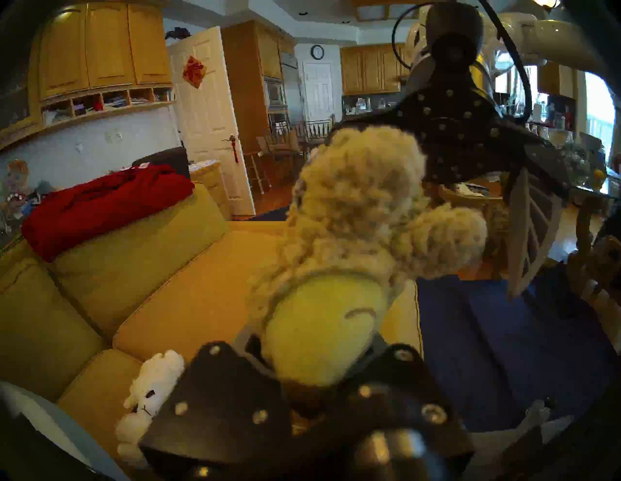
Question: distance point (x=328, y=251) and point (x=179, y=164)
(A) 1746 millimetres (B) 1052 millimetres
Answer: (A) 1746 millimetres

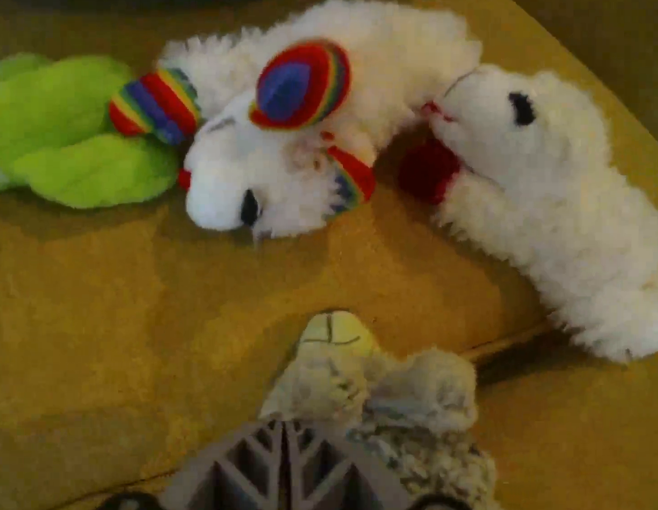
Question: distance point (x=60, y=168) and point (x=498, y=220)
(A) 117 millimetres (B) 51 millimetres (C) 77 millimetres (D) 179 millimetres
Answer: (D) 179 millimetres

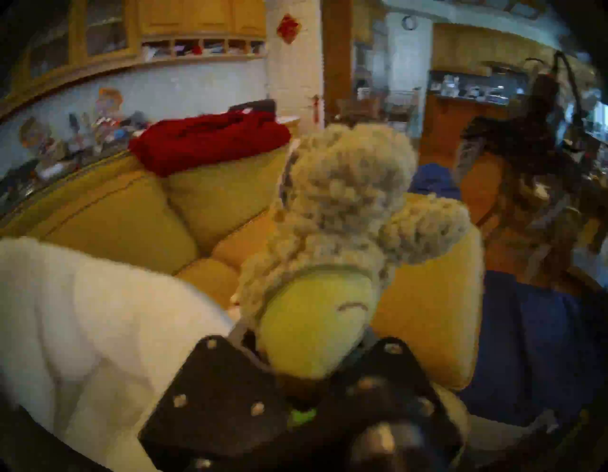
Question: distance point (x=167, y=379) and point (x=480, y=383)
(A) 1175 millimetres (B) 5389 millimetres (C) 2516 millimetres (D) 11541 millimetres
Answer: (A) 1175 millimetres

